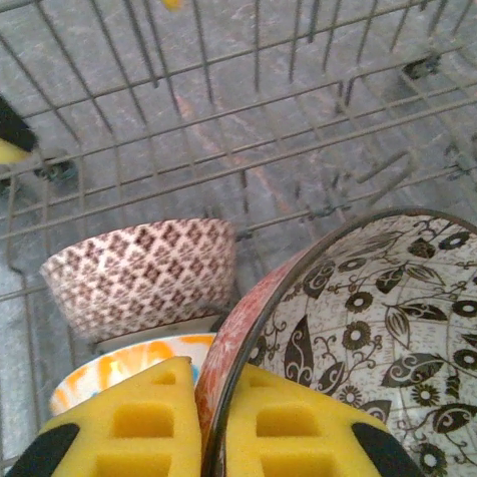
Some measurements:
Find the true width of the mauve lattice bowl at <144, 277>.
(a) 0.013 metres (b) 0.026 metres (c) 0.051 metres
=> (c) 0.051 metres
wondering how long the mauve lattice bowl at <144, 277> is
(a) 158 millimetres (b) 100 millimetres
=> (b) 100 millimetres
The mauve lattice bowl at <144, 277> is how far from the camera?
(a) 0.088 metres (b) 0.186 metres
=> (b) 0.186 metres
